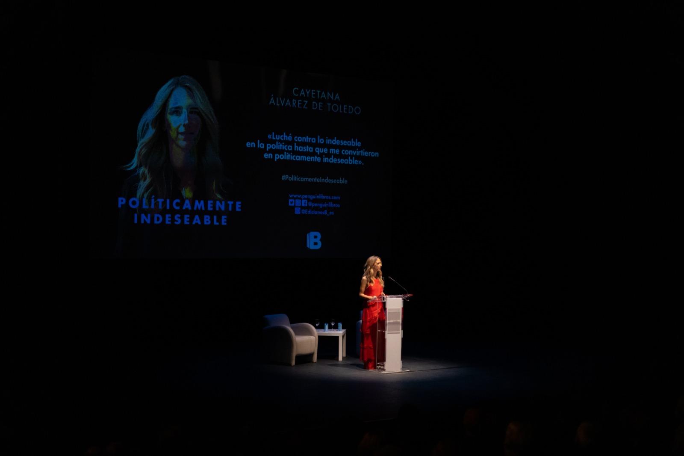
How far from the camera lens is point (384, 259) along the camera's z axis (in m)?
9.55

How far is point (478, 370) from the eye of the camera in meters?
7.47

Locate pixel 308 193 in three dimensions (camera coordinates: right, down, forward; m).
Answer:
(-0.40, -0.41, 8.88)

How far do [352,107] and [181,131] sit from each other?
84.8 inches

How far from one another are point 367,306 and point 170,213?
2.42 metres

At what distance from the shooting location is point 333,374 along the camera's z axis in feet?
23.5

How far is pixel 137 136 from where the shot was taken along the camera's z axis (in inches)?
315

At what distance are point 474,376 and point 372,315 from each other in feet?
3.76

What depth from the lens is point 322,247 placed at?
8977mm

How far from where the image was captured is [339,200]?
9086mm

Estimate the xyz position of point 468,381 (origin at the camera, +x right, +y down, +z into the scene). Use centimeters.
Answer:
(115, 140, 683)

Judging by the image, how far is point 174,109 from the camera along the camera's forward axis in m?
8.21

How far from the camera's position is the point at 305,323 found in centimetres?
803

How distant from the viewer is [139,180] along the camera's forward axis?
8.01 m

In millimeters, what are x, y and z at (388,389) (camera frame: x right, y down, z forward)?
(398, 1380, 6414)
